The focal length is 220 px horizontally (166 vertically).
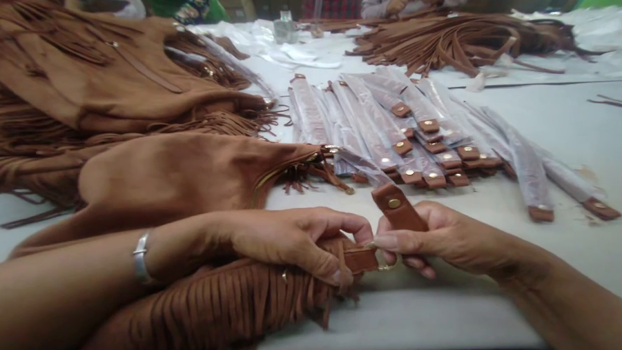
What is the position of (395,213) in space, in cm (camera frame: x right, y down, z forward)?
(6.9, 4.2, 17.3)

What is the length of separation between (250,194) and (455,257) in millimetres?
231

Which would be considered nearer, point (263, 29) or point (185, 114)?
point (185, 114)

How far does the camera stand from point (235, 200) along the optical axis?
27.6 cm

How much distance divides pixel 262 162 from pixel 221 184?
0.199 feet

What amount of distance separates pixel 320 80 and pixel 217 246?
2.020ft

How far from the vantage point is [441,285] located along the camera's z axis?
21.1 centimetres

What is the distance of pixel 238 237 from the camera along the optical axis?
173 mm

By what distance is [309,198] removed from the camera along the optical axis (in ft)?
1.008

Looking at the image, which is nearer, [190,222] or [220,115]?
[190,222]

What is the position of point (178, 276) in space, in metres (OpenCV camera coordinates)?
(-0.100, 0.103, 0.183)

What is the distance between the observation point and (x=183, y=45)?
1.730ft

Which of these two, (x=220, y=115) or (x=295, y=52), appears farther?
(x=295, y=52)

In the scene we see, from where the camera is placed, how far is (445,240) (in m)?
0.153

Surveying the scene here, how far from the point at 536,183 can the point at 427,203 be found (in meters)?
0.206

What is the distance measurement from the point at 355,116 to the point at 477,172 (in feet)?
0.741

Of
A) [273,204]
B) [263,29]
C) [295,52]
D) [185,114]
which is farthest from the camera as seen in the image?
[263,29]

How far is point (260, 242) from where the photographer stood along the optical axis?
165 millimetres

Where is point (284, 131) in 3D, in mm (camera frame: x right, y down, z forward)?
(-52, -115, 438)

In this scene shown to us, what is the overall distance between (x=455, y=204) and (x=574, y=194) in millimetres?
165

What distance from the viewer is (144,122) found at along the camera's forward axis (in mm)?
327

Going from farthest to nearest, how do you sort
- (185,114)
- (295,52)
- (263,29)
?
(263,29) > (295,52) > (185,114)

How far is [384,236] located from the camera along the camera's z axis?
0.172m
